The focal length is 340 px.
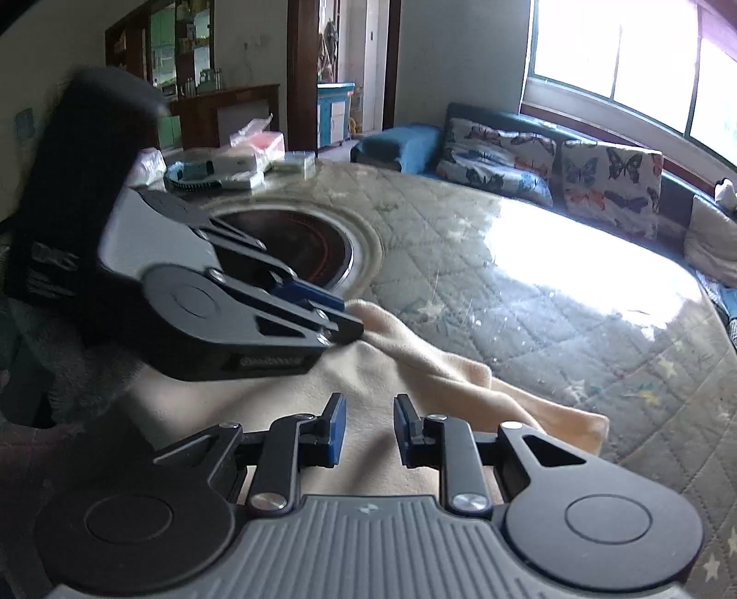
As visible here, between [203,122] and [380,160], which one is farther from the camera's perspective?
[203,122]

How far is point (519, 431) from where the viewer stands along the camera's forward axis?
85 mm

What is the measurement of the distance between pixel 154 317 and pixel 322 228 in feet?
1.002

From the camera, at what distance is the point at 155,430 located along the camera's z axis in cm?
16.2

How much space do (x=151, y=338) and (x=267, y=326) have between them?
0.166 ft

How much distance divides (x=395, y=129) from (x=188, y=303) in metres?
1.689

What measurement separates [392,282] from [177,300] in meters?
0.215

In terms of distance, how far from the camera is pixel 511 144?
150.3cm

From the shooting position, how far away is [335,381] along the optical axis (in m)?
0.192

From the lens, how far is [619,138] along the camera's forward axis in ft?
5.164

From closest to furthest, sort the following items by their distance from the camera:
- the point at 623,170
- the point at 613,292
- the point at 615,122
the point at 613,292
the point at 623,170
the point at 615,122

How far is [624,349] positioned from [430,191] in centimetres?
35.2

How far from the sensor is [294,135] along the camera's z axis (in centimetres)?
230.8

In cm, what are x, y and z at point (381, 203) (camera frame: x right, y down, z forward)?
(1.5, -15.2, 43.0)

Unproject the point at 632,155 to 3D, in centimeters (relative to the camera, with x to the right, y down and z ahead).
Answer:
(136.5, -84.9, 122.0)

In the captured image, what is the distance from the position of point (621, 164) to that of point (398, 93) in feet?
4.547

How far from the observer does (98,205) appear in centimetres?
6.7

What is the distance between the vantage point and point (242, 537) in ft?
0.156

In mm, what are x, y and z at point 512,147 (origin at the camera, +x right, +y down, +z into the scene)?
(743, -895, 1504)

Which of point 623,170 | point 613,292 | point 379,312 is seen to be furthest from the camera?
point 623,170

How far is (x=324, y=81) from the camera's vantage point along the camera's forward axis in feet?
10.292

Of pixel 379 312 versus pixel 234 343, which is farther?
pixel 379 312
